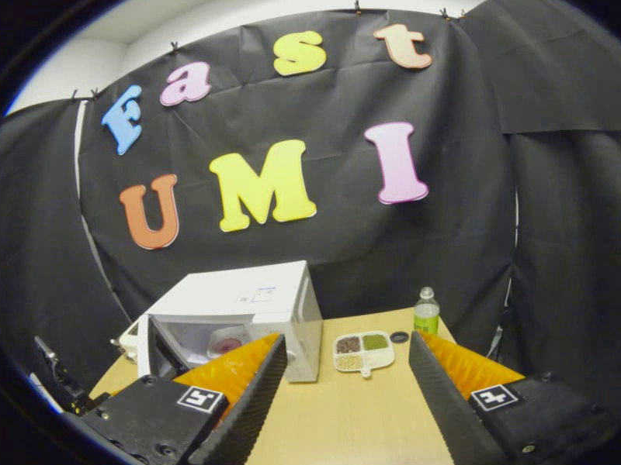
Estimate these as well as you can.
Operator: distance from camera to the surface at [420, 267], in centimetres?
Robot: Roughly 81 centimetres from the viewpoint.
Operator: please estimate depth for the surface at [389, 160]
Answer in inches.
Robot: Roughly 29 inches.
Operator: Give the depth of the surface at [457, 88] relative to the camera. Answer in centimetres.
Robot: About 63 centimetres.
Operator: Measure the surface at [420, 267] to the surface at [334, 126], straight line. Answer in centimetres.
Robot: 63 centimetres or so.
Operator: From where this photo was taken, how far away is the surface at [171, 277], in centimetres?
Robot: That's 92 centimetres.
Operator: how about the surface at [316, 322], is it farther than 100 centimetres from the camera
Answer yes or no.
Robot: No
